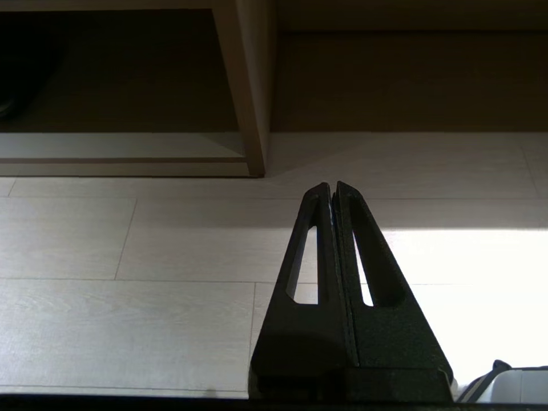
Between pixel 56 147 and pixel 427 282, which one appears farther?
pixel 56 147

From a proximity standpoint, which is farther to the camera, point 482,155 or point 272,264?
point 482,155

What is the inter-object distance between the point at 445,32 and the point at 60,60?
1.054 m

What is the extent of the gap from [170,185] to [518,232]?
754mm

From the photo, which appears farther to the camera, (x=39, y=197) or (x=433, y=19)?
(x=433, y=19)

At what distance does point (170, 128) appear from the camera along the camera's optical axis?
33.56 inches

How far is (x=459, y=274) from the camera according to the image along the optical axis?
701 millimetres

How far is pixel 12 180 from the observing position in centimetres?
91.2

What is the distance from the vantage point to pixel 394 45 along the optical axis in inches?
41.12

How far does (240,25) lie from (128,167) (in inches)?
17.77

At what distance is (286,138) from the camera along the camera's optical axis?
908 millimetres

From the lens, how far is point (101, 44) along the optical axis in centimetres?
102.6

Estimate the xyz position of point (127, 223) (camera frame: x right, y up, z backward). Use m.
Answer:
(-0.315, -0.039, -0.826)

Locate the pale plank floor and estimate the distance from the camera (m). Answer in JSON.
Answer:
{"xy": [103, 257], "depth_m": 0.790}

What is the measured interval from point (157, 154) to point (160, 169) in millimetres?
40

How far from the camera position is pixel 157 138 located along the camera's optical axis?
84.0cm

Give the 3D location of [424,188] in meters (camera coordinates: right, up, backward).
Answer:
(0.332, 0.039, -0.802)

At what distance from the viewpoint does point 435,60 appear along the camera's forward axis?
3.285ft
